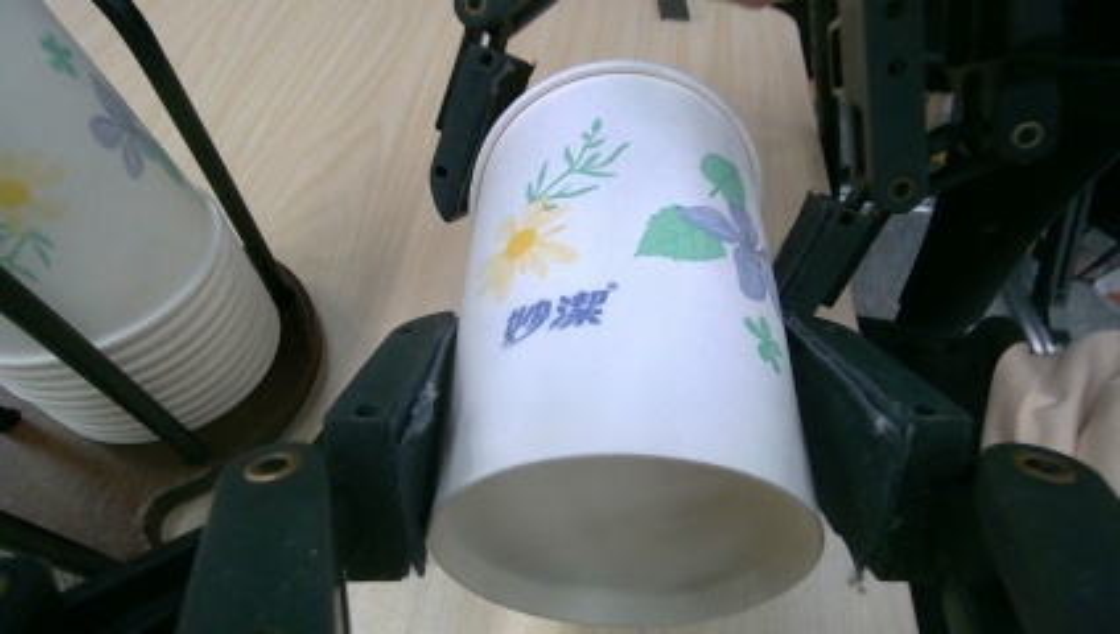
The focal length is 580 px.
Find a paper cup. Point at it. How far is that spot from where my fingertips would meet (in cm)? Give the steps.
Where the fingertips would meet: at (609, 355), depth ≈ 11.4 cm
Paper cup: at (624, 513), depth ≈ 7.0 cm
Ahead = object depth - fingertip depth = 7.0 - 11.4 = -4.4 cm
Right of the fingertips ≈ -0.2 cm
Down from the fingertips ≈ 1.7 cm
Straight-line distance = sqrt(ahead^2 + right^2 + down^2) = sqrt((-4.4)^2 + (-0.2)^2 + 1.7^2) = 4.7 cm
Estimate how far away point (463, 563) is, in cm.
8.0
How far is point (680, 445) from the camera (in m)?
0.061
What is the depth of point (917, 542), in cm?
6.9
